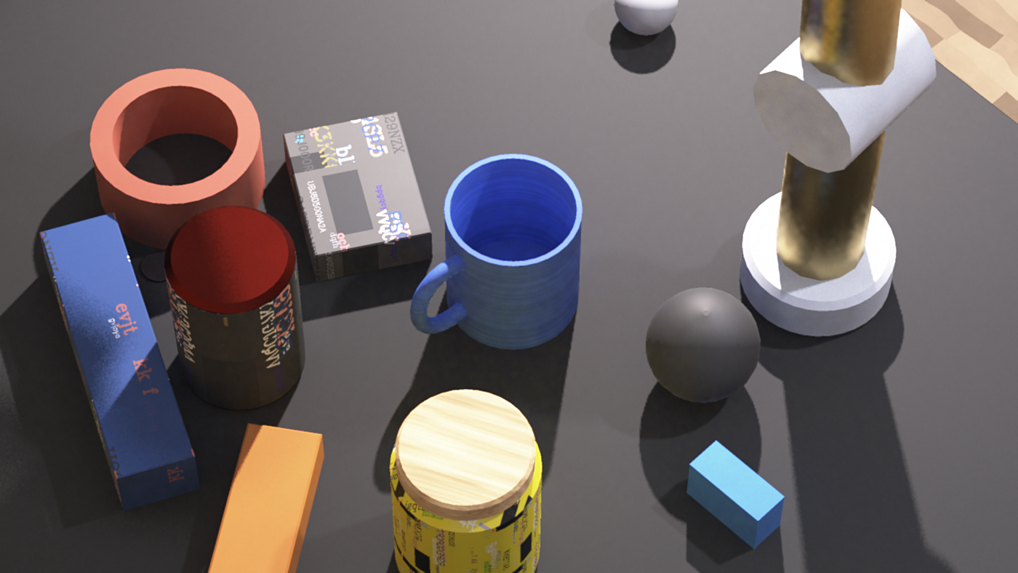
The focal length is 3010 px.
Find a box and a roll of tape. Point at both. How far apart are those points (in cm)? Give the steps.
Box: pixel (120, 362), depth: about 173.3 cm
Roll of tape: pixel (163, 115), depth: about 185.6 cm
Offset across the image: about 14.9 cm
Depth offset = 185.6 - 173.3 = 12.3 cm
Distance = sqrt(offset across the image^2 + depth offset^2) = sqrt(14.9^2 + 12.3^2) = 19.3 cm
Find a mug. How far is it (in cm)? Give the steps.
Pixel: (511, 229)
Edge pixels: (486, 344), (523, 155)
Apparent size = sqrt((523 - 486)^2 + (344 - 155)^2) = 193 px
Physical size: about 11.5 cm
Distance = focal length * physical size / apparent size = 3010 * 11.5 / 193 = 179.4 cm
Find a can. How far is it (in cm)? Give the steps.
Pixel: (235, 307)
Edge pixels: (172, 314), (300, 301)
Apparent size = sqrt((300 - 172)^2 + (314 - 301)^2) = 129 px
Physical size: about 7.3 cm
Distance = focal length * physical size / apparent size = 3010 * 7.3 / 129 = 170.3 cm
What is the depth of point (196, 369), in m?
1.733
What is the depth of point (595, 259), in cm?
182.1
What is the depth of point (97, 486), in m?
1.730
